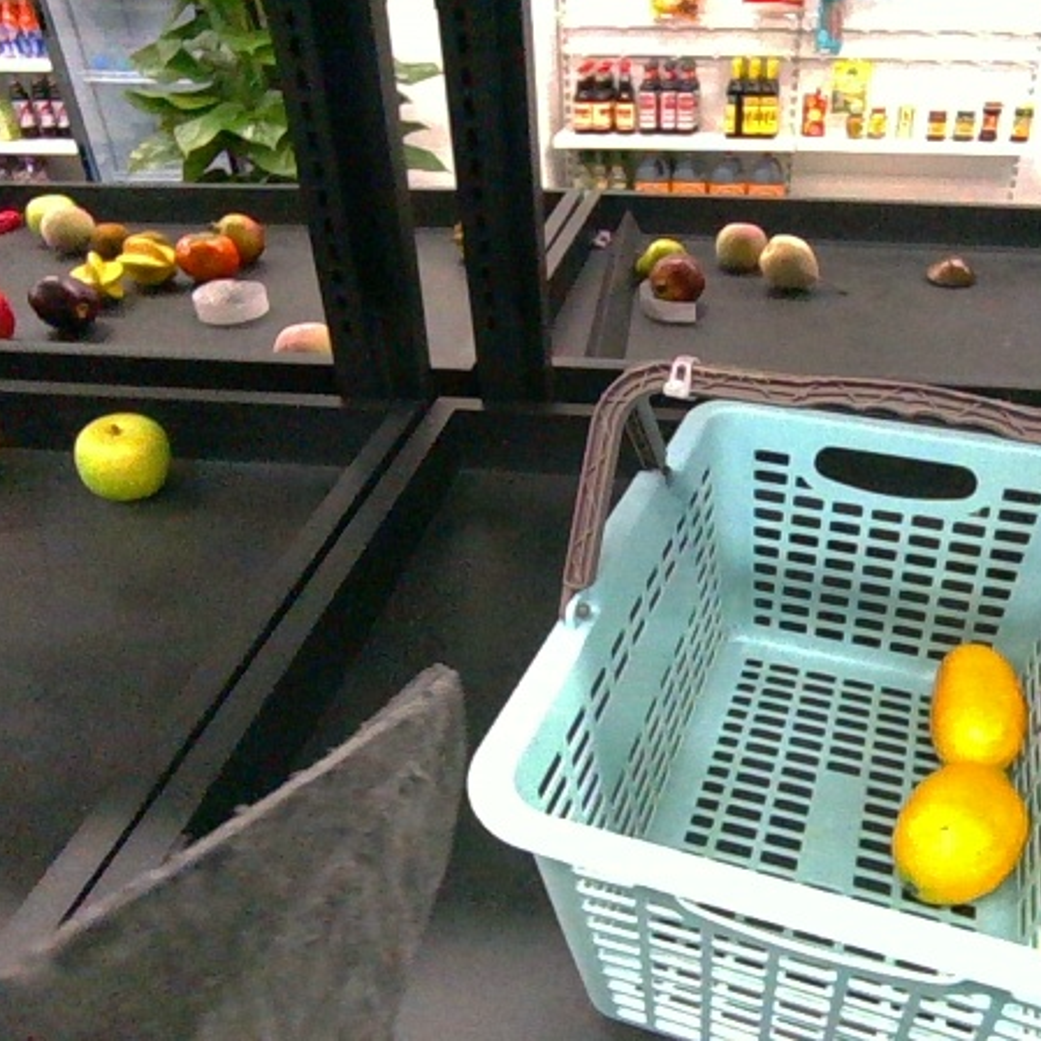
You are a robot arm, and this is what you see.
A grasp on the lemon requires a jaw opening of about 0.06 m.
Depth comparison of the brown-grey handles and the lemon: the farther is the lemon.
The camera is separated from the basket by 0.49 m.
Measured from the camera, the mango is 0.51 m away.
